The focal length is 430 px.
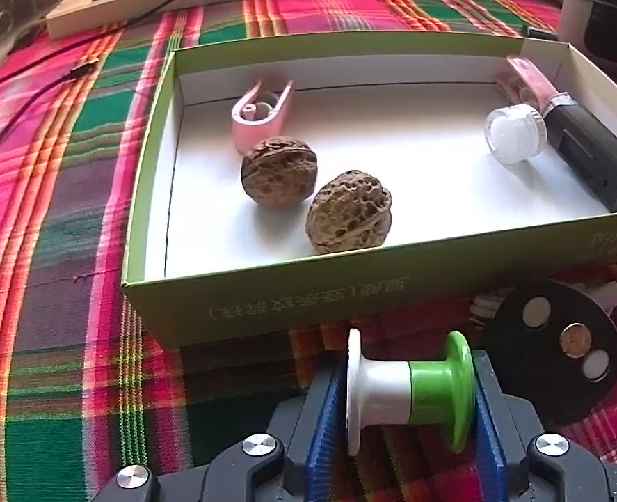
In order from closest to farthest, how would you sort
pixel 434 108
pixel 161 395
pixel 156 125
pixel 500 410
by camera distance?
pixel 500 410
pixel 161 395
pixel 156 125
pixel 434 108

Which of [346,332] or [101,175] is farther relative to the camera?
[101,175]

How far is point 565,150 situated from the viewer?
18.1 centimetres

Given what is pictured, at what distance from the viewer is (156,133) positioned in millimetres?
162

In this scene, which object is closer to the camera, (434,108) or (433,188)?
(433,188)

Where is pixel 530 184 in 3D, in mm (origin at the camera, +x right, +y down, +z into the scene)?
(103, -32, 180)

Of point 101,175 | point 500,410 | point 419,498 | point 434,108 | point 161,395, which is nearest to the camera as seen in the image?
point 500,410

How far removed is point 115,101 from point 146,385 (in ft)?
0.61

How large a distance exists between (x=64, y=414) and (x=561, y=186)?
231 mm

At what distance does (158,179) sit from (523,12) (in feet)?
1.35

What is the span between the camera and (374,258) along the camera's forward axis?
0.377 ft

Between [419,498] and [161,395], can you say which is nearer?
[419,498]

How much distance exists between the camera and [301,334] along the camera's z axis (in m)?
0.14

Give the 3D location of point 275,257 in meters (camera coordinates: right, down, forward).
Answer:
(-0.012, 0.002, 0.157)

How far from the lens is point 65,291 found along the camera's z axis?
153 mm

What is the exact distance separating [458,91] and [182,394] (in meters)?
0.21

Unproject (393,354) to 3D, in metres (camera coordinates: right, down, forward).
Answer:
(0.026, 0.033, 0.132)

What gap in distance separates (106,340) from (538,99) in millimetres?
230

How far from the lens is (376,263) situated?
4.58 inches

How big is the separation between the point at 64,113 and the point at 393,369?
0.25 metres

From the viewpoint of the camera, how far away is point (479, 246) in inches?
4.69

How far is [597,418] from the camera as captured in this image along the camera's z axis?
0.11 metres

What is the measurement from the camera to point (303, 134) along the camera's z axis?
7.98 inches
